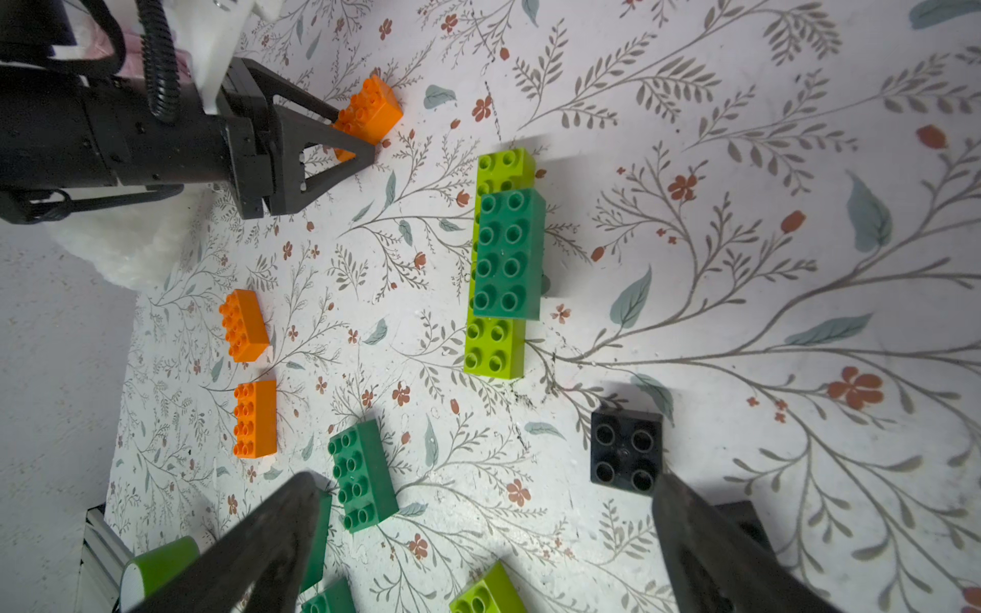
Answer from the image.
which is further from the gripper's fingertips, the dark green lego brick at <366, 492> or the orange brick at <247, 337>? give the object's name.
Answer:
the orange brick
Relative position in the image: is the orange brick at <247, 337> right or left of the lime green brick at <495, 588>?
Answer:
left
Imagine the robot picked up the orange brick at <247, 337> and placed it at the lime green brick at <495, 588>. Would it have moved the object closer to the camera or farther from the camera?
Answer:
closer
